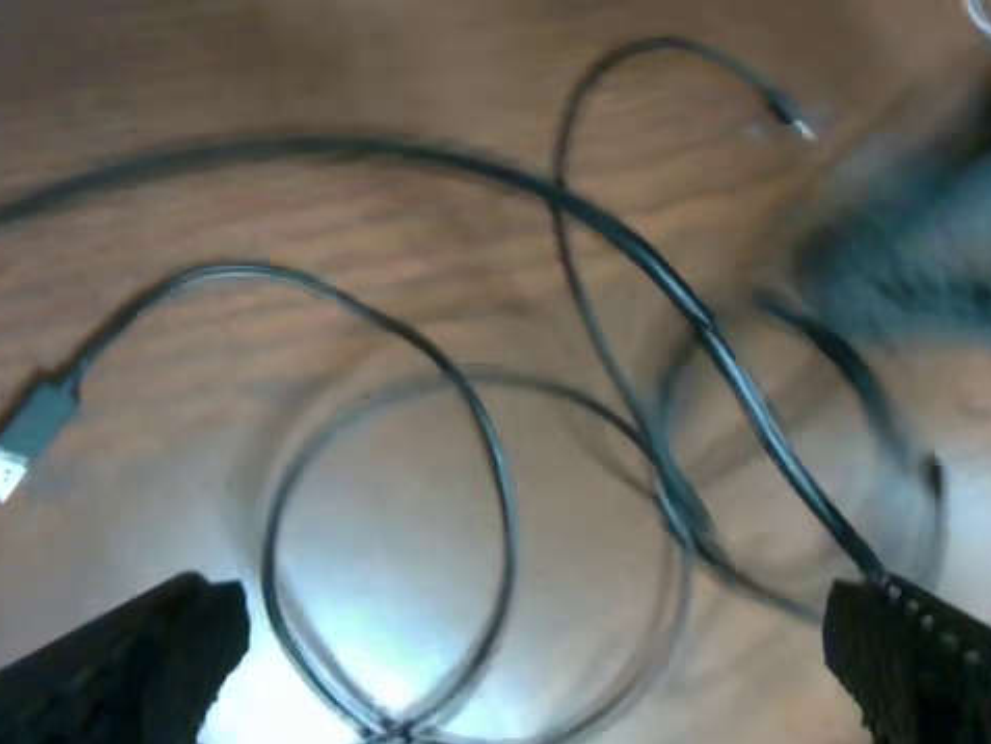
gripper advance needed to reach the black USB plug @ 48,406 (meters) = 0.137
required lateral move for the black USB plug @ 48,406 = left
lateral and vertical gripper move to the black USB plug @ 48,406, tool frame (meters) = left by 0.175 and down by 0.042
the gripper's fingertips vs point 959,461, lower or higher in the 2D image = lower
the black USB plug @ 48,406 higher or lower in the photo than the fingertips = higher
